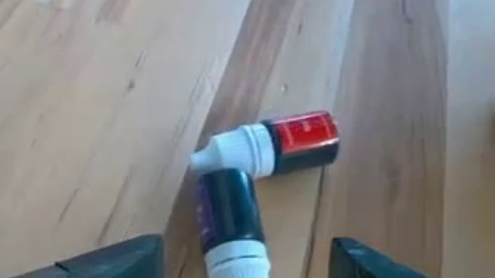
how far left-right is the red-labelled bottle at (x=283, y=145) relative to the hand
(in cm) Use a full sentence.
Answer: The lateral move that lines the hand up with the red-labelled bottle at (x=283, y=145) is 1.4 cm right.
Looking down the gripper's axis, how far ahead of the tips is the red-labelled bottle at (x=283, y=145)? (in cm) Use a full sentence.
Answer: The axial distance from the jaws to the red-labelled bottle at (x=283, y=145) is 5.7 cm.
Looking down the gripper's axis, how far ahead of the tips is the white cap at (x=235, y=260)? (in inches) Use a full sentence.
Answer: The axial distance from the jaws to the white cap at (x=235, y=260) is 1.0 in.
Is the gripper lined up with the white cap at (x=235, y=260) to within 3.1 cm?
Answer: Yep
